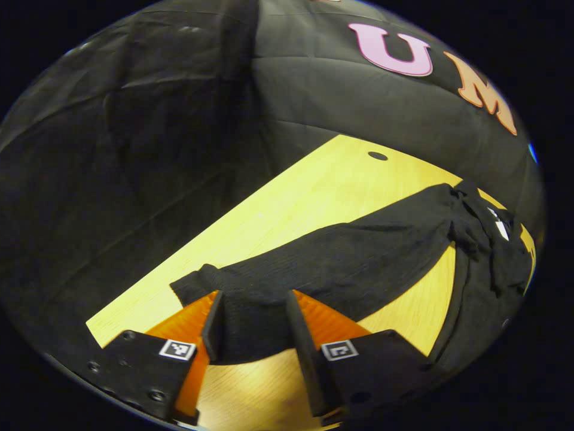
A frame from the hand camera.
What's nearer the camera in this picture, point [107, 217] or point [289, 79]?
A. point [289, 79] B. point [107, 217]
B
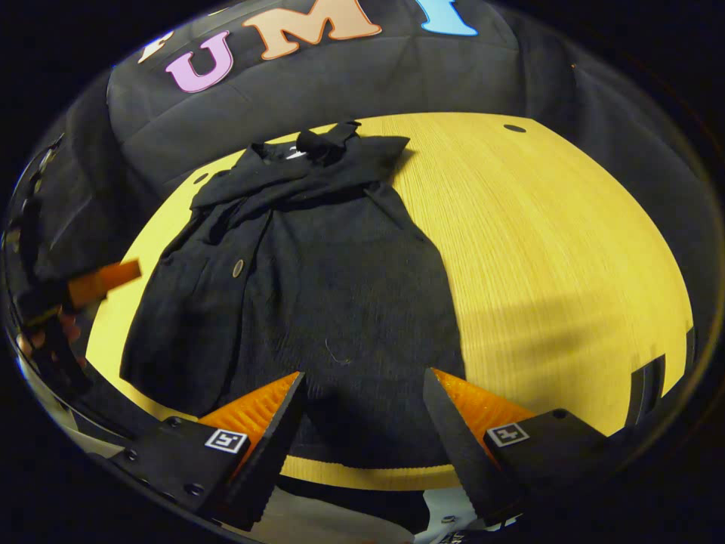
What's nearer the camera in this picture, point [257, 255] or point [327, 312]?
A. point [257, 255] B. point [327, 312]
B
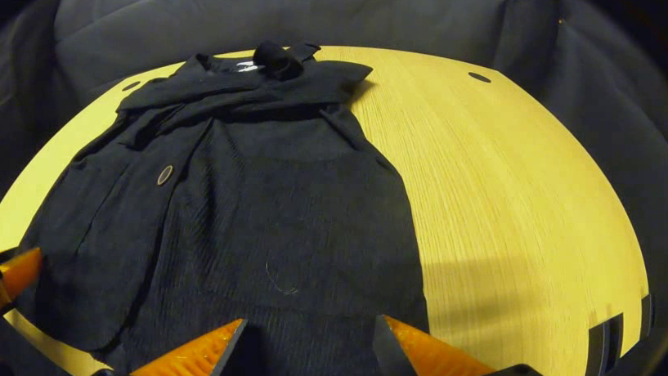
What's nearer the camera in this picture, point [369, 335] or point [288, 200]?
A. point [288, 200] B. point [369, 335]
B
